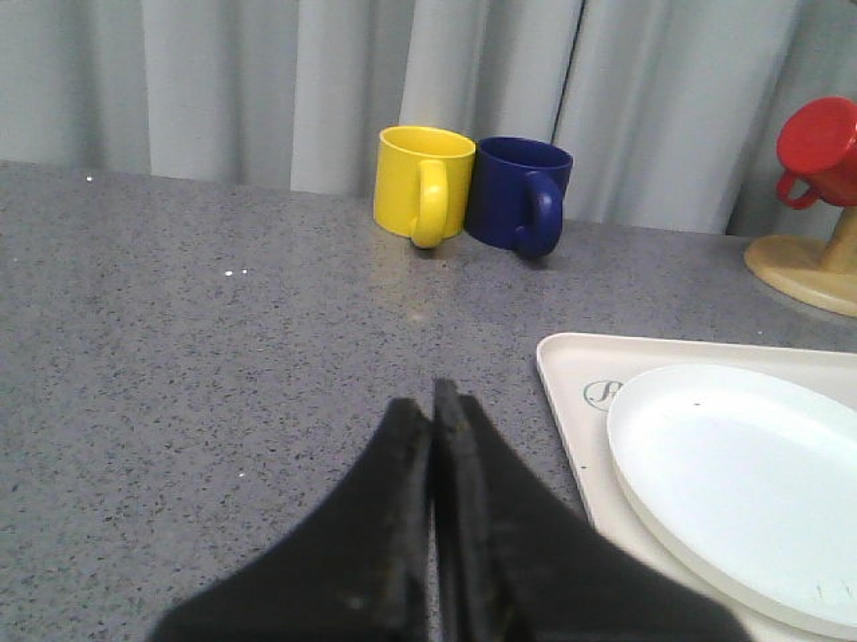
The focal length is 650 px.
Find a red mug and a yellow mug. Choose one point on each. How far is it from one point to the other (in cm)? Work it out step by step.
Red mug: pixel (817, 143), depth ≈ 52.4 cm
Yellow mug: pixel (423, 161), depth ≈ 55.9 cm
Offset in the image plane ≈ 31.2 cm
Depth offset = 55.9 − 52.4 = 3.5 cm
Total distance = √(offset in the image plane² + depth offset²) = √(31.2² + 3.5²) = 31.4 cm
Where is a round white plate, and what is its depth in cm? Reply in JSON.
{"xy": [737, 460], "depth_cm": 38.2}
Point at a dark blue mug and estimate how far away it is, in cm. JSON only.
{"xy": [518, 181], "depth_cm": 56.8}
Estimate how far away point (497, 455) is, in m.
0.094
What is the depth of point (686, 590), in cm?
6.3
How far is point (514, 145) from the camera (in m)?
0.635
